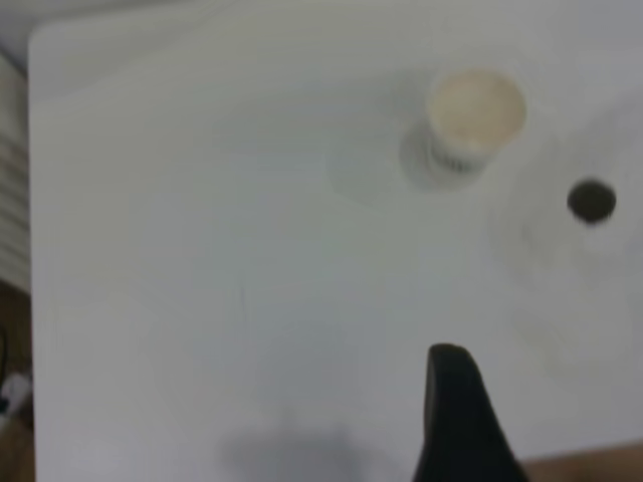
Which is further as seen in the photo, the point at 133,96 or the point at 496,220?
the point at 133,96

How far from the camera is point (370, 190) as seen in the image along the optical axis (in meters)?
0.667

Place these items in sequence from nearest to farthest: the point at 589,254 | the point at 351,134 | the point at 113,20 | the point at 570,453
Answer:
the point at 570,453 < the point at 589,254 < the point at 351,134 < the point at 113,20

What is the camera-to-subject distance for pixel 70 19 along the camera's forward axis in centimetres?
73.6

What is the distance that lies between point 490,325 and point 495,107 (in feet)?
0.706

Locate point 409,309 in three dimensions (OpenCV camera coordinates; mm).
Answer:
(83, 63, 630)

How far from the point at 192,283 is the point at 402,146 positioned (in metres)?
0.272

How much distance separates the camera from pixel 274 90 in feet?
2.306

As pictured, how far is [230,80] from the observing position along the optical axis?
2.326ft

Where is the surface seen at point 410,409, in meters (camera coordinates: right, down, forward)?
(0.080, 0.158, 0.604)

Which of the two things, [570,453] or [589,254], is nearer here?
[570,453]

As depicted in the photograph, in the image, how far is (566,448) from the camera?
0.589 meters

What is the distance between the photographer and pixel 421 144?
0.678m

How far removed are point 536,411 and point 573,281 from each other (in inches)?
5.37

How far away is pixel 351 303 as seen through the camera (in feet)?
2.082

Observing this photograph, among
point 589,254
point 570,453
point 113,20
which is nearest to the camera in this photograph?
point 570,453

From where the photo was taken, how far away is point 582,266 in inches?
24.95

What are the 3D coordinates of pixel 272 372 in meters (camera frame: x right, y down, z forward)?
(-0.056, 0.125, 0.620)

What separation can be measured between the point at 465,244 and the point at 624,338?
178mm

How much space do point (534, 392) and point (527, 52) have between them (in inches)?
14.73

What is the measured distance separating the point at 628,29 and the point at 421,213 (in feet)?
1.051

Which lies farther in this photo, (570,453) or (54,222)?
(54,222)

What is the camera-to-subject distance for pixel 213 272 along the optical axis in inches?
25.60
